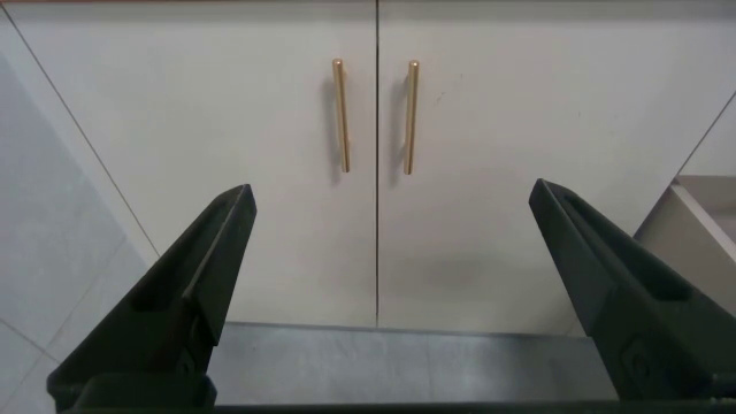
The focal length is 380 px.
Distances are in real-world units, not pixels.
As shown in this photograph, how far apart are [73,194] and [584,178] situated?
0.687 metres

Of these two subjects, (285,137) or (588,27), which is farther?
(285,137)

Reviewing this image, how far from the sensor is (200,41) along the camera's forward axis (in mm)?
382

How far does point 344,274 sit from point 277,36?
387 millimetres

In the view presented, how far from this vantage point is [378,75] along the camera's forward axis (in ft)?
1.301

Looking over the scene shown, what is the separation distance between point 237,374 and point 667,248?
832 millimetres

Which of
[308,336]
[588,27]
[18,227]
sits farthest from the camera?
[308,336]

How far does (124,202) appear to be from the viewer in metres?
0.555

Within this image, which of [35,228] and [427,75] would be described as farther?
[35,228]

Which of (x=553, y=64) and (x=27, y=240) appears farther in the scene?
(x=27, y=240)

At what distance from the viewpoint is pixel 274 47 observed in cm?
38.1

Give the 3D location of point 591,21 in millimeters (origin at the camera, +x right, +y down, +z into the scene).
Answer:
(209, -178, 350)

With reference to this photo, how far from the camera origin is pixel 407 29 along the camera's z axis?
36.3cm

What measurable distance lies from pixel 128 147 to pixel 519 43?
0.480 metres

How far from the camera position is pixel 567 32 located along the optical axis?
0.358m

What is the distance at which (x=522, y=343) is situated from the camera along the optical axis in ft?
2.762

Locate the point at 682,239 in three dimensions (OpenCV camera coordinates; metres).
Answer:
(0.450, 0.041, 0.534)

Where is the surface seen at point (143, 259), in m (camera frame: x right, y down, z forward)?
(-0.396, 0.085, 0.661)

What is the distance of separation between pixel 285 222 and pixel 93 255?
0.968ft

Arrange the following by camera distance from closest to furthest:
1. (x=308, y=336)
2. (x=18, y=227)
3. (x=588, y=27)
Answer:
(x=588, y=27)
(x=18, y=227)
(x=308, y=336)

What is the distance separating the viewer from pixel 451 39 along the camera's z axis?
36.7 cm

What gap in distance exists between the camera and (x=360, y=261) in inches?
24.00

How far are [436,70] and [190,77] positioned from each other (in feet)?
0.872
